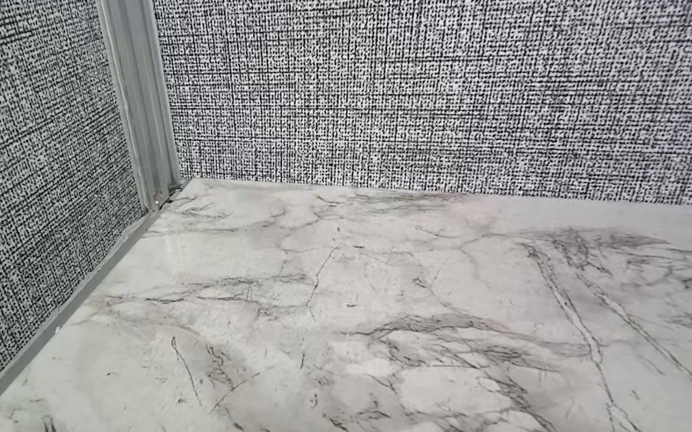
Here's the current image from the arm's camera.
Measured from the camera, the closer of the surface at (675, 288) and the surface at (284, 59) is the surface at (675, 288).
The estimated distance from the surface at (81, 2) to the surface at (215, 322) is 32.3 centimeters.
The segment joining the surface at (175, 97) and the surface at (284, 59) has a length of 13.5 centimeters.
